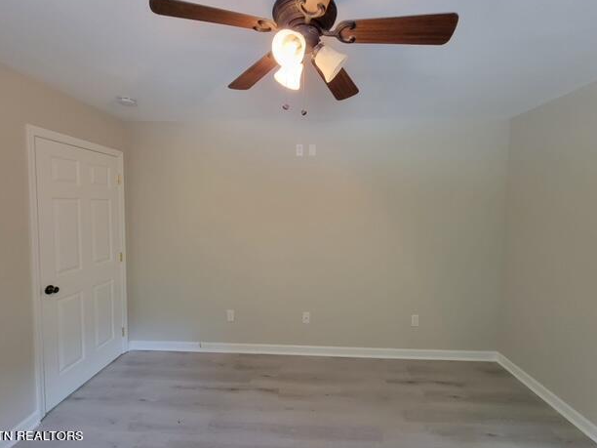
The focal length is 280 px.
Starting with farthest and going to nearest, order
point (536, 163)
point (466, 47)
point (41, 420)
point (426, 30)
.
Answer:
point (536, 163) → point (41, 420) → point (466, 47) → point (426, 30)

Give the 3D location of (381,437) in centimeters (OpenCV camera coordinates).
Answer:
(56, 144, 194)

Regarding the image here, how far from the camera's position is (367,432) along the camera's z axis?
197 centimetres

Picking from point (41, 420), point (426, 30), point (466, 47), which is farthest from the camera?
point (41, 420)

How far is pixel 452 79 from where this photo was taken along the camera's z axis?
194 cm

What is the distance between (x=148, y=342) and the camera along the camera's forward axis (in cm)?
301

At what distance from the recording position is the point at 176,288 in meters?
2.97

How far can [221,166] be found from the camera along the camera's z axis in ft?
9.47

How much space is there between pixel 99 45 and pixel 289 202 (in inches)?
72.6

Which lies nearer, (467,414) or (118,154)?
(467,414)

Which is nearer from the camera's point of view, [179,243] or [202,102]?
[202,102]

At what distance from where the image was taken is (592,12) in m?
1.28

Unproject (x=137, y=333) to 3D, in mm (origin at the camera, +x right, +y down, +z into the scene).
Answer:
(-1725, 1165, 3013)

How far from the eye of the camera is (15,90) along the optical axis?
5.81 feet

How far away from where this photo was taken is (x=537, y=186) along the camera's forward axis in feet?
8.04

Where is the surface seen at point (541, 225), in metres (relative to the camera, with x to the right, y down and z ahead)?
(2.02, 0.02, 2.40)

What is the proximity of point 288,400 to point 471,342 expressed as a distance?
195cm

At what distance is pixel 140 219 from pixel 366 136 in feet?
8.07

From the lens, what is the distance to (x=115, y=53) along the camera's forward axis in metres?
1.61

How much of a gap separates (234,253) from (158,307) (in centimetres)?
101

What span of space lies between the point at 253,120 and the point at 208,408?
2552 millimetres

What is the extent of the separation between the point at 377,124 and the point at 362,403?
247 centimetres

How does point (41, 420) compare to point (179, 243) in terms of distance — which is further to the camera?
point (179, 243)
